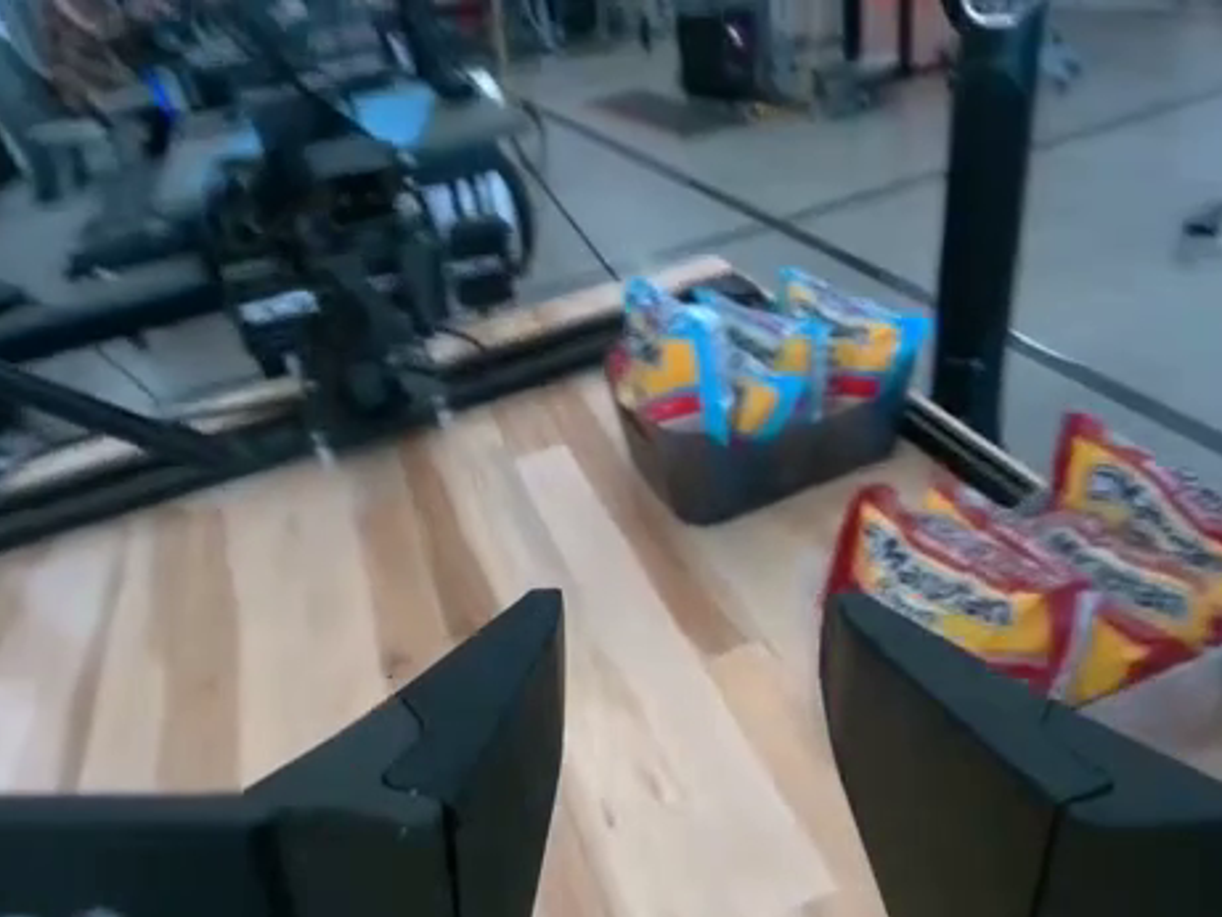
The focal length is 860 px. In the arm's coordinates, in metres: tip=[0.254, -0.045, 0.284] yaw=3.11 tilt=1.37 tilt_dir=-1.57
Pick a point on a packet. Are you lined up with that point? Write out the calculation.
Packet: pixel (1162, 507)
Going straight down, the gripper lands: below the picture
Error right in the picture ≈ 0.225 m
Error up in the picture ≈ 0.262 m
Picture right, in the arm's axes = (cos(yaw), sin(yaw)) = (cos(3.11), sin(3.11)) = (-1.000, 0.032)
Picture up, in the arm's axes = (-sin(yaw), cos(yaw)) = (-0.032, -1.000)
Move = error right · picture right + error up · picture up = 0.225 · (-1.000, 0.032) + 0.262 · (-0.032, -1.000) = (-0.233, -0.255) m
Target = tip + move = (0.254, -0.045) + (-0.233, -0.255) = (0.021, -0.300) m
Length of the move = √((-0.233)² + (-0.255)²) = 0.345 m
Lined up (within 0.02 m)? 0.345 ≥ 0.02, so no
